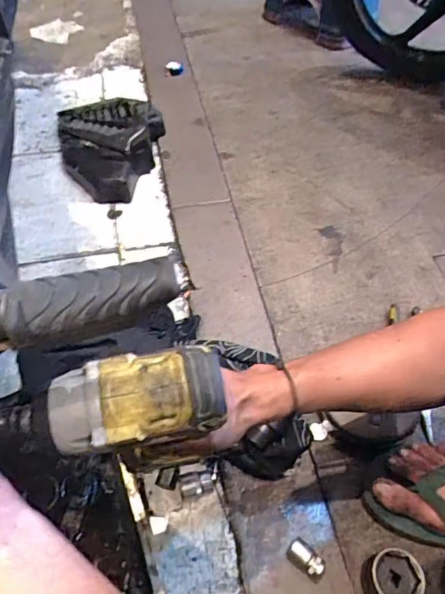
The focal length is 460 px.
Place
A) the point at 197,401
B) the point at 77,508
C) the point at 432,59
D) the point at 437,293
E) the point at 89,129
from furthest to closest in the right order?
the point at 432,59 → the point at 89,129 → the point at 437,293 → the point at 77,508 → the point at 197,401

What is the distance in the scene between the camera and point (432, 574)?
511 mm

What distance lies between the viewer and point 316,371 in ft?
1.332

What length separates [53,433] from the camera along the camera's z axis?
29.4 cm

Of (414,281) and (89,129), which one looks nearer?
(414,281)

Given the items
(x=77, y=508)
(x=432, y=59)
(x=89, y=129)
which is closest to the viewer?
(x=77, y=508)

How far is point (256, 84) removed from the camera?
3.510 ft

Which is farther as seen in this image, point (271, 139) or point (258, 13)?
point (258, 13)

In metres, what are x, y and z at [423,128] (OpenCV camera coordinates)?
(0.431, -0.361, 0.981)

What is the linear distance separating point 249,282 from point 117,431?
476mm

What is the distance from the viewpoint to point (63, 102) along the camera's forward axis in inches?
41.17

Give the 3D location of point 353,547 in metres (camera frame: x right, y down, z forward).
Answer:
(0.148, 0.282, 0.523)

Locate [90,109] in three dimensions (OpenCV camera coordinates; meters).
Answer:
(-0.280, -0.397, 0.977)

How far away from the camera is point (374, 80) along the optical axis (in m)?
1.062

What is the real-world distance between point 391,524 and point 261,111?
0.823m

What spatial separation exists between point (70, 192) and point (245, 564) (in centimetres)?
67.3

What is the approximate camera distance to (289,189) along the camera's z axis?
865 mm

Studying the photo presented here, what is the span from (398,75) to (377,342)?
88.7 cm

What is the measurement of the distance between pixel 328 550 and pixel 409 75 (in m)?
1.013

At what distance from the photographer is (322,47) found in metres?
1.152

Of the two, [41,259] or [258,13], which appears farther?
[258,13]

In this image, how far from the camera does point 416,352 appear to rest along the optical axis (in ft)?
1.348

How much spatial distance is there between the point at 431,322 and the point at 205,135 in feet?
2.231
